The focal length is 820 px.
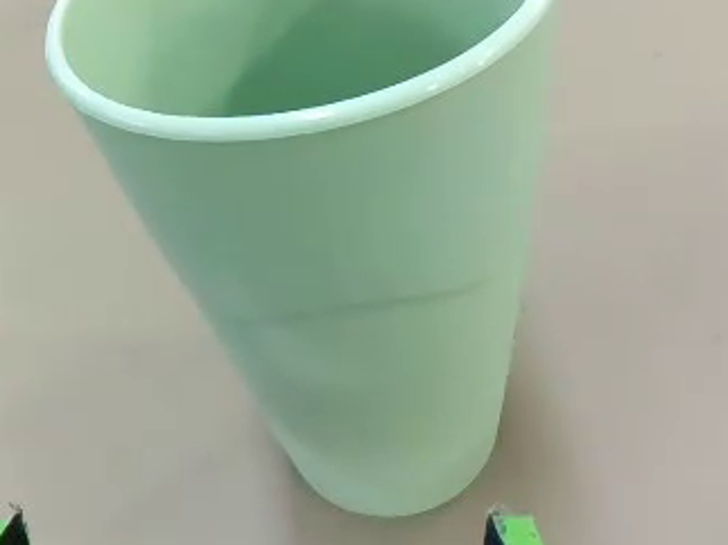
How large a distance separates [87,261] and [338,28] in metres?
0.174

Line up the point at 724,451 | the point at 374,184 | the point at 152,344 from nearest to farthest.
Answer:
1. the point at 374,184
2. the point at 724,451
3. the point at 152,344

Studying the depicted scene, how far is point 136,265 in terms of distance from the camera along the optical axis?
0.308m

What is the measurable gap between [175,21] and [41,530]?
0.555 ft

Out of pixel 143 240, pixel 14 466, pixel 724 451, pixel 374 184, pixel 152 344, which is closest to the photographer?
pixel 374 184

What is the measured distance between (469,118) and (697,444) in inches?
6.52

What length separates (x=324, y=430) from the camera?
0.613 feet

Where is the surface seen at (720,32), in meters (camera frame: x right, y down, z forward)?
(0.169, -0.112, 0.354)

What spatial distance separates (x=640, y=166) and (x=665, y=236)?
0.115 feet

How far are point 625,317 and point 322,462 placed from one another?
11.9cm

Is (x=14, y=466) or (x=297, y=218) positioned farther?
(x=14, y=466)

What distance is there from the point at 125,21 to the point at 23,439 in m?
0.171

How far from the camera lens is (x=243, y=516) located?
0.239m

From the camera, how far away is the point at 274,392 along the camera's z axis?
0.580 feet

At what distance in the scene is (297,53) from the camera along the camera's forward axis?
188 mm

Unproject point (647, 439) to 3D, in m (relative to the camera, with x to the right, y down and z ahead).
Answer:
(0.087, 0.050, 0.239)

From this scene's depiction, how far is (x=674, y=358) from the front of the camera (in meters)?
0.255

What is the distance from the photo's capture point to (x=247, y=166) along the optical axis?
0.111 meters

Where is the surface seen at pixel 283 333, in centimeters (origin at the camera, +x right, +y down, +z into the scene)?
(-1.4, 1.1, 14.9)

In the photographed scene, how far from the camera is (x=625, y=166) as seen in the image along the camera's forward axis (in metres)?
0.308

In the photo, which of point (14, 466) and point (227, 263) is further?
point (14, 466)

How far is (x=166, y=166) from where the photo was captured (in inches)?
4.51

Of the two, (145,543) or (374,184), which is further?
(145,543)
